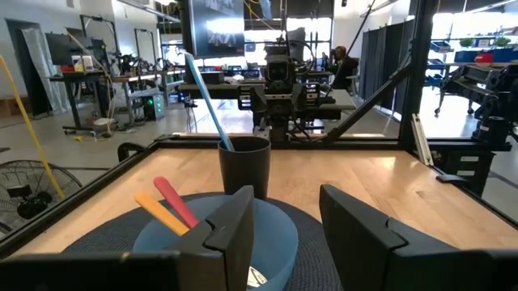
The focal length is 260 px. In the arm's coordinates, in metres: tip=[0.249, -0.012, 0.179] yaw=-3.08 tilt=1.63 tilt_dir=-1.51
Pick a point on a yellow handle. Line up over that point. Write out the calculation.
Yellow handle: at (144, 199)
Spot straight below the gripper: below the picture
Error right in the picture ~ -0.150 m
Error up in the picture ~ 0.182 m
Picture right, in the arm's axes = (cos(yaw), sin(yaw)) = (cos(-3.08), sin(-3.08)) = (-0.998, -0.062)
Picture up, in the arm's axes = (-sin(yaw), cos(yaw)) = (0.062, -0.998)
Move = error right * picture right + error up * picture up = -0.150 * (-0.998, -0.062) + 0.182 * (0.062, -0.998) = (0.161, -0.172) m
New position = tip + move = (0.249, -0.012) + (0.161, -0.172) = (0.410, -0.184) m
Length of the move = sqrt(0.161**2 + (-0.172)**2) = 0.236 m
Lined up before moving (within 0.02 m)? 0.236 >= 0.02, so no
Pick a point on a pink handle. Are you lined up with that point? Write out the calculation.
Pink handle: at (160, 182)
Spot straight below the gripper: below the picture
Error right in the picture ~ -0.141 m
Error up in the picture ~ 0.214 m
Picture right, in the arm's axes = (cos(yaw), sin(yaw)) = (cos(-3.08), sin(-3.08)) = (-0.998, -0.062)
Picture up, in the arm's axes = (-sin(yaw), cos(yaw)) = (0.062, -0.998)
Move = error right * picture right + error up * picture up = -0.141 * (-0.998, -0.062) + 0.214 * (0.062, -0.998) = (0.154, -0.205) m
New position = tip + move = (0.249, -0.012) + (0.154, -0.205) = (0.403, -0.217) m
Length of the move = sqrt(0.154**2 + (-0.205)**2) = 0.256 m
Lined up (within 0.02 m)? 0.256 >= 0.02, so no
